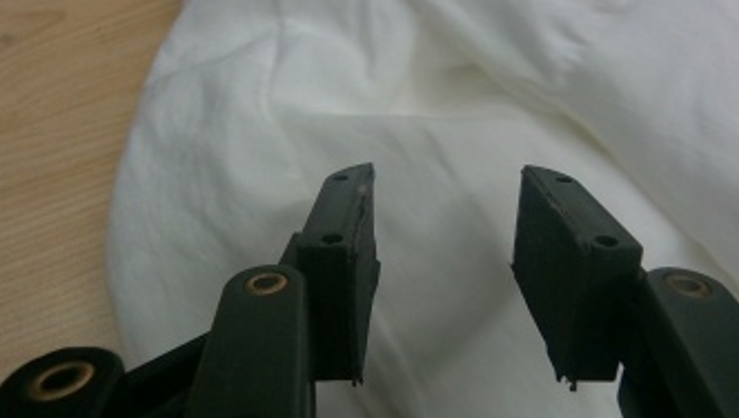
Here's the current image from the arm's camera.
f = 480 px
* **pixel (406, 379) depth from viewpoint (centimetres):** 14.0
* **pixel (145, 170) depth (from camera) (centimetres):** 16.1
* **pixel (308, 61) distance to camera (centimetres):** 17.3
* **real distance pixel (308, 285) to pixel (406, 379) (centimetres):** 7.4
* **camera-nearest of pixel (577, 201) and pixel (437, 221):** pixel (577, 201)
